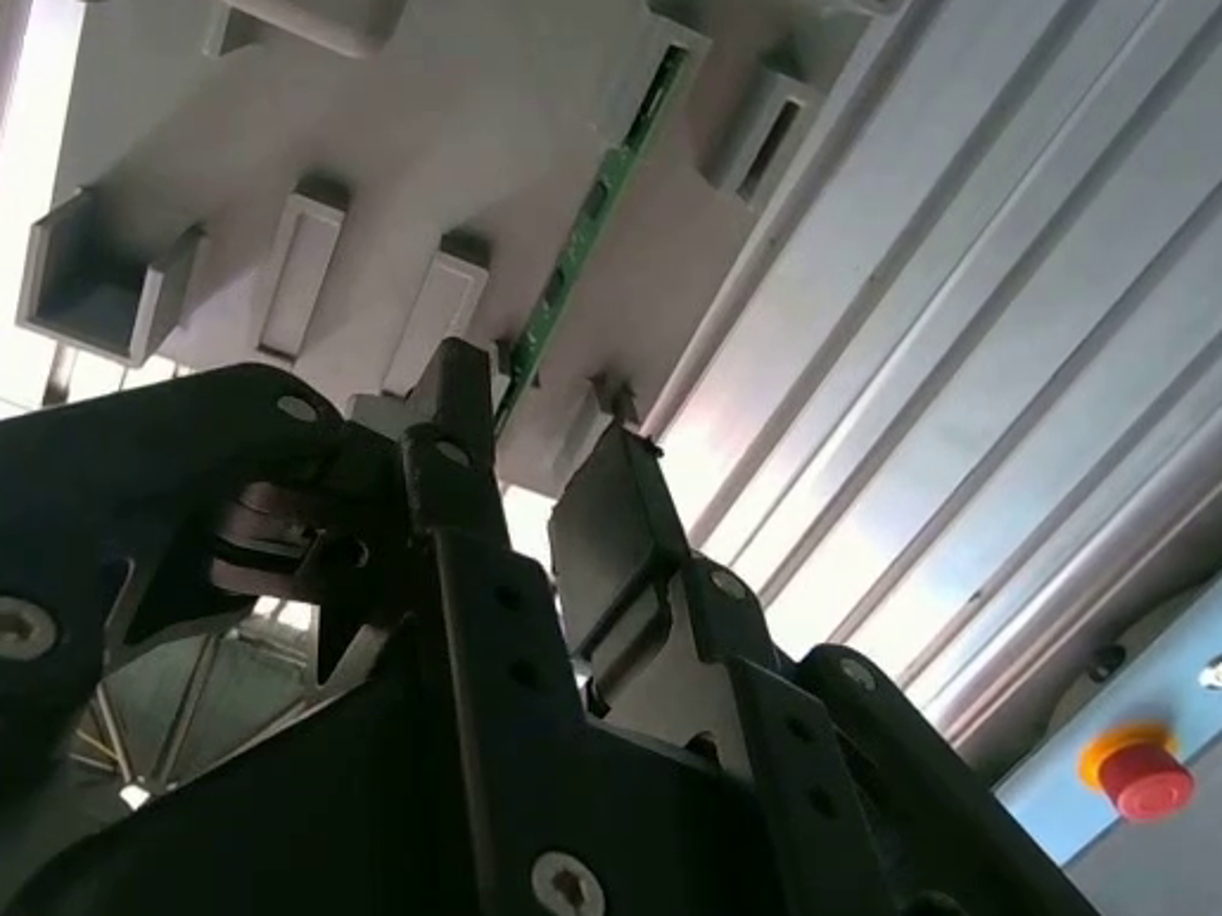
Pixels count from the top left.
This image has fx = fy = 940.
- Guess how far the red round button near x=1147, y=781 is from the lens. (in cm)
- 34.4 centimeters
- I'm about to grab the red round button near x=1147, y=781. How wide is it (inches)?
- 1.1 inches
